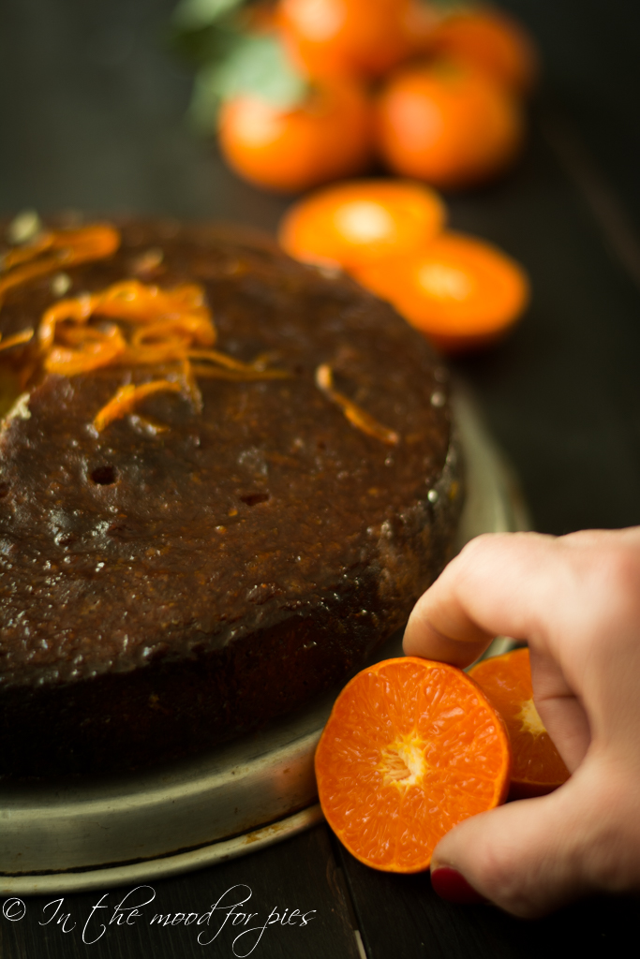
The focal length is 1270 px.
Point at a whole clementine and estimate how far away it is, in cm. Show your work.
Location: (298, 138)
Edge pixels: (220, 146), (371, 128)
Apparent size = sqrt((371 - 220)^2 + (146 - 128)^2) = 152 px
Physical size ≈ 6.4 cm
Distance from the camera = focal length * physical size / apparent size = 1270 * 6.4 / 152 = 53.5 cm
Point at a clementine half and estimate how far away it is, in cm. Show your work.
Location: (408, 761)
Edge pixels: (360, 860), (453, 668)
Apparent size = sqrt((453 - 360)^2 + (860 - 668)^2) = 213 px
Physical size ≈ 4.6 cm
Distance from the camera = focal length * physical size / apparent size = 1270 * 4.6 / 213 = 27.4 cm
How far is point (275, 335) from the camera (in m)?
0.35
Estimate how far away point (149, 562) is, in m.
0.29
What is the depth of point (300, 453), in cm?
31.6
